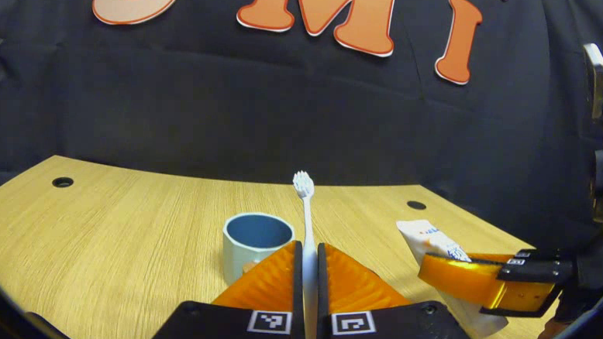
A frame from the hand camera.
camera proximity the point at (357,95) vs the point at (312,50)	the point at (312,50)
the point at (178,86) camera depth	47.5 cm
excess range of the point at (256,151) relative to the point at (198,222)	17.2 cm
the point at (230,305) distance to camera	8.2 cm
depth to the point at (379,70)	56.1 cm
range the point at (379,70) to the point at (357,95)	9.6 cm
